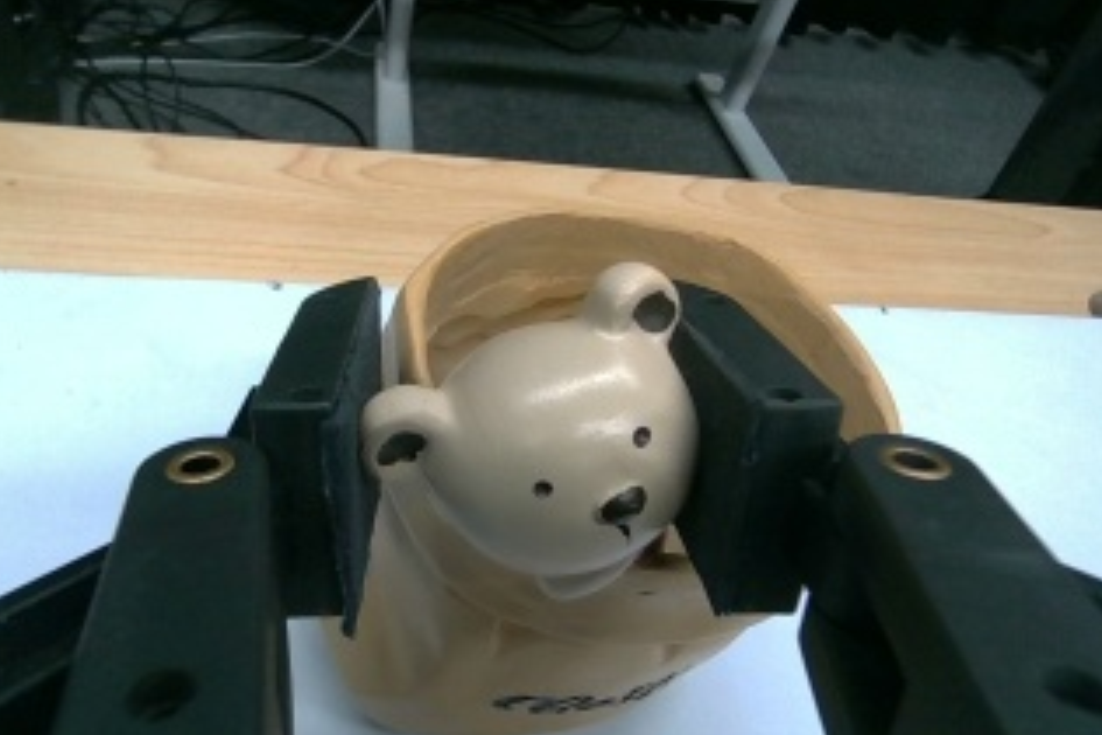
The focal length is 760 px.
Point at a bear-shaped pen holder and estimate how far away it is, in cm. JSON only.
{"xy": [537, 617], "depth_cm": 9.4}
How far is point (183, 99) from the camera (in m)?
1.42
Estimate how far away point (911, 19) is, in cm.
203.4
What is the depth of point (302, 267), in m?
0.25
